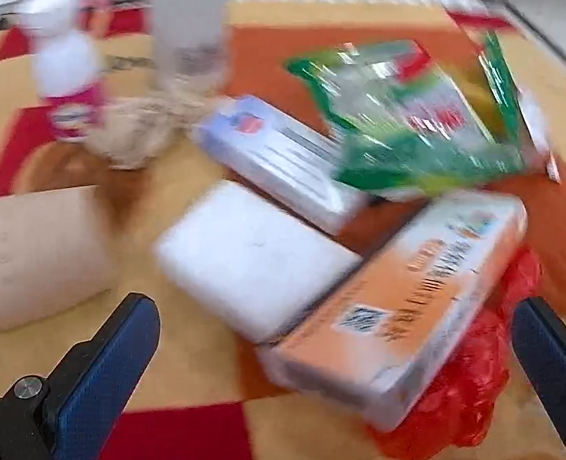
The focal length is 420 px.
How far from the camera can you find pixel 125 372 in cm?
9.4

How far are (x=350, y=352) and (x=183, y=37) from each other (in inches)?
9.54

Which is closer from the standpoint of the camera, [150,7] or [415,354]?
[415,354]

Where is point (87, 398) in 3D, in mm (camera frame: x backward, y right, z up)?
(-76, -41, -36)

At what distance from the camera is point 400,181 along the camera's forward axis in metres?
0.209

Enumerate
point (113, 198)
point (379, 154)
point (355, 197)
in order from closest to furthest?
point (379, 154) < point (355, 197) < point (113, 198)

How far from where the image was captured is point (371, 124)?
0.218 m

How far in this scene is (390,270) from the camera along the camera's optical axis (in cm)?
17.2

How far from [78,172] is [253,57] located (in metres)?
0.179

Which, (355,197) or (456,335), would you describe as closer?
(456,335)

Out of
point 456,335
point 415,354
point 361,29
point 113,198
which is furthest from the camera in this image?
point 361,29

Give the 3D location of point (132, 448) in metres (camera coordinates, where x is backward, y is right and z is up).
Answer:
(-0.167, -0.072, -0.101)

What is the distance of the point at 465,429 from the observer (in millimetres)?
140

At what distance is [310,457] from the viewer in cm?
16.8

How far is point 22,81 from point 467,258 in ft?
1.298

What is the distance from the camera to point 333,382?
13.0cm

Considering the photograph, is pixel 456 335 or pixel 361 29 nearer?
pixel 456 335

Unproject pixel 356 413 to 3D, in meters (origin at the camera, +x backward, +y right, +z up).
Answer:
(-0.129, 0.023, -0.061)

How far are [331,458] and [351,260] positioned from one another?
0.306 feet

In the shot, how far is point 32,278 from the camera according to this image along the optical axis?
172 millimetres

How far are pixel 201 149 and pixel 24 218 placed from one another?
0.437ft

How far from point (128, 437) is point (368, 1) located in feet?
1.543

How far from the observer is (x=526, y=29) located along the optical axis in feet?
4.928
